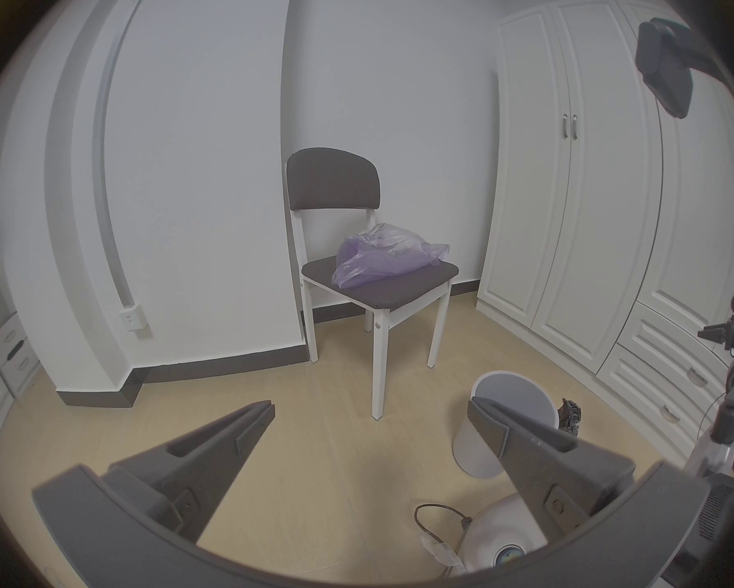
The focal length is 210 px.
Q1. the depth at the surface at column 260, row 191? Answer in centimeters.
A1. 56.5

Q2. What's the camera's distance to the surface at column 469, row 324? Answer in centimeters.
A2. 112.6

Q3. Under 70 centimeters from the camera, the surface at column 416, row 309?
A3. Yep

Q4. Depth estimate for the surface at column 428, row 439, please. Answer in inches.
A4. 21.6

